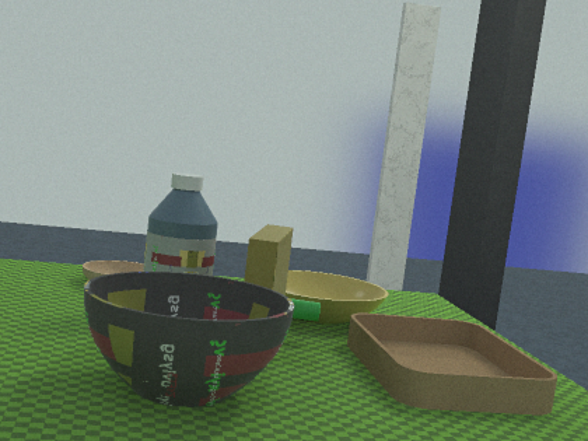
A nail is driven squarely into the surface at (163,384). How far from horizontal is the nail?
39°.
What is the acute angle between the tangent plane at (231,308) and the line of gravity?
17°.
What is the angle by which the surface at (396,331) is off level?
90°.
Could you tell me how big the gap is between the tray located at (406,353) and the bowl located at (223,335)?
9.6 centimetres.
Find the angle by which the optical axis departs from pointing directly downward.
83°.
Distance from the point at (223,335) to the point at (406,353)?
28.7 centimetres.
